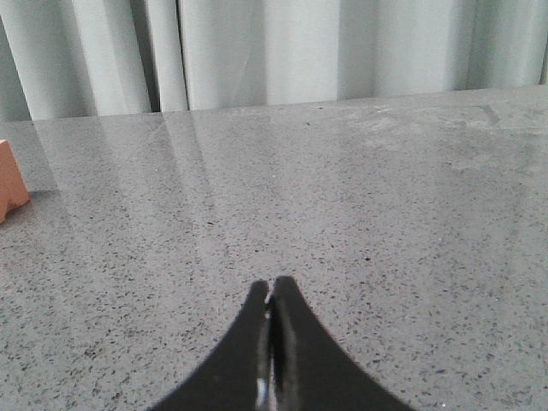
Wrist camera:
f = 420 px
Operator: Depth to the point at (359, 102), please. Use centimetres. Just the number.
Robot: 62.7
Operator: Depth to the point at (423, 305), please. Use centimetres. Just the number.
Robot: 23.2
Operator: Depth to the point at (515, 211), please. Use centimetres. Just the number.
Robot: 31.3
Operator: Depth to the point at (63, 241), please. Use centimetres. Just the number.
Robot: 32.5
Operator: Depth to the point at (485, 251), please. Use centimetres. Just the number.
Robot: 27.1
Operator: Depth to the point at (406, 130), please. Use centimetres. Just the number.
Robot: 49.5
